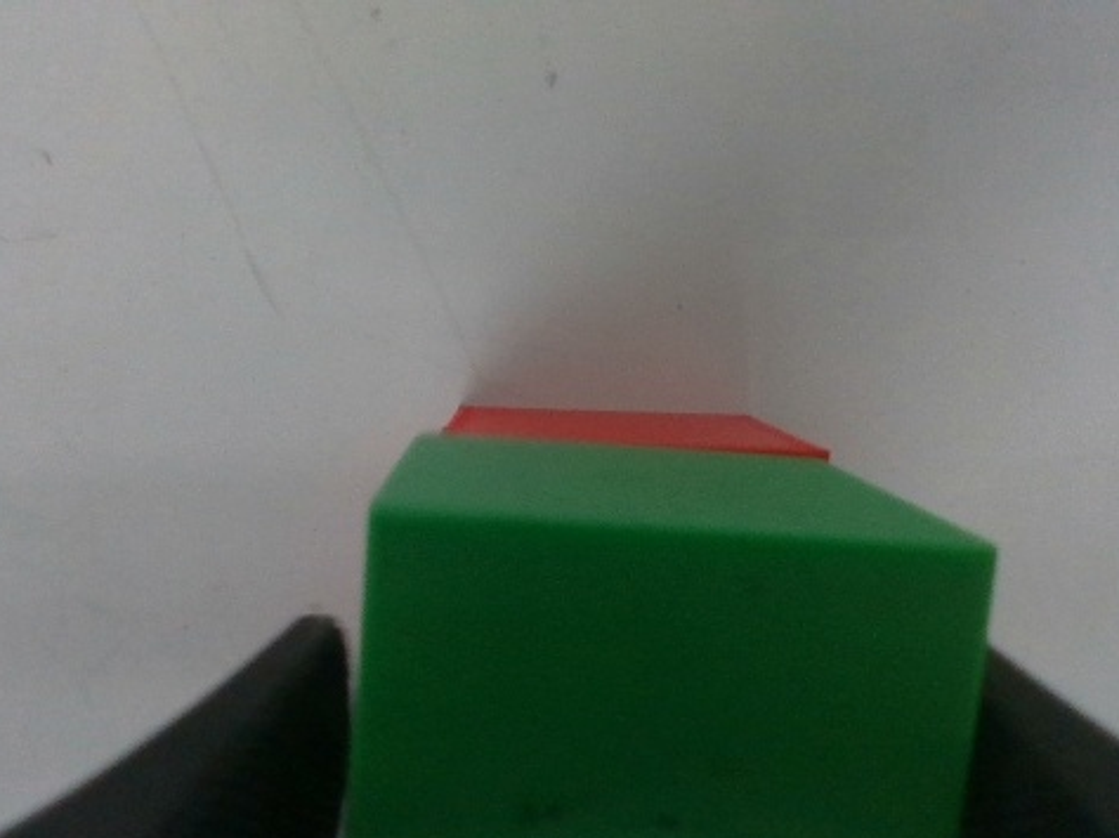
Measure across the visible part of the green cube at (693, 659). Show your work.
Real size ≈ 5.3 cm
Opposite edges: (361, 640), (981, 677)
Apparent size = √((981 − 361)² + (677 − 640)²) = 621 px
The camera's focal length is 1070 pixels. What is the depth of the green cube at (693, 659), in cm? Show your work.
Depth = focal length × real size ÷ apparent size = 1070 × 5.3 ÷ 621 = 9.1 cm
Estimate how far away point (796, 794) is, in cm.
9.0
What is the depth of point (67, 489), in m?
0.177
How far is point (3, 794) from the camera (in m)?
0.185
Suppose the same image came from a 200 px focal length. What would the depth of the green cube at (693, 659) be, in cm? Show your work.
Depth = focal length × real size ÷ apparent size = 200 × 5.3 ÷ 621 = 1.7 cm
